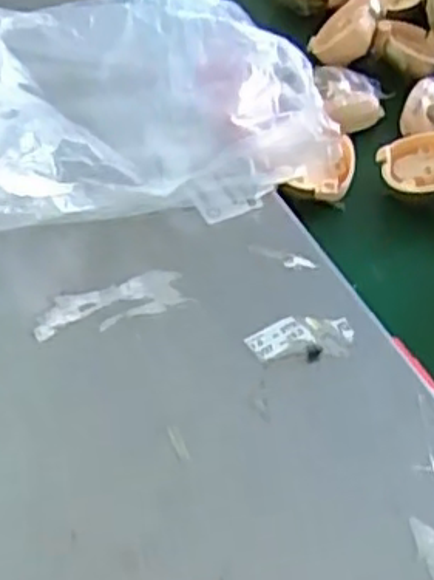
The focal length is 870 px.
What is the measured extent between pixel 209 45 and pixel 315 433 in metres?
0.221

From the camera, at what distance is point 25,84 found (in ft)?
1.483

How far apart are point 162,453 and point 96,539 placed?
0.142 feet

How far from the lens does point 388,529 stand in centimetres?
31.7

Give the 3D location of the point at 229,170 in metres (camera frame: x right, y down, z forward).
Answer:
(0.007, -0.057, 0.431)

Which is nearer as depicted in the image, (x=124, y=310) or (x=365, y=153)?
(x=124, y=310)

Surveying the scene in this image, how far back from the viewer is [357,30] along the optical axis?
1.696 feet

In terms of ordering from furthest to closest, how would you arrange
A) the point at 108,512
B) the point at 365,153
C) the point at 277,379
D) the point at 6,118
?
the point at 365,153
the point at 6,118
the point at 277,379
the point at 108,512

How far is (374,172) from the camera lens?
477 mm

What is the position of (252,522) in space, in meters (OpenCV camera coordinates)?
(0.013, 0.088, 0.323)

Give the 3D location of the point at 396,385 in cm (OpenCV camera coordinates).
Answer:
(7.6, 4.1, 36.3)

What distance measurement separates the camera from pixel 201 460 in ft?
1.130

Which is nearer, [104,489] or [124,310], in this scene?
[104,489]

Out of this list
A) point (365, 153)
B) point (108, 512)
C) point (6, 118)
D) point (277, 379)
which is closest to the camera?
point (108, 512)

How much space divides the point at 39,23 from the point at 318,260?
18.4 centimetres

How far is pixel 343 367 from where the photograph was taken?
0.372 metres

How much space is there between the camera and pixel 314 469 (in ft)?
1.101

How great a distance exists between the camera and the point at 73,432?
35.3 cm

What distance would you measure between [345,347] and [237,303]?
0.053m

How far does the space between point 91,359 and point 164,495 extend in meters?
0.073

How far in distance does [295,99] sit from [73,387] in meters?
0.188

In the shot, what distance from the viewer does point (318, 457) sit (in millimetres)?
339
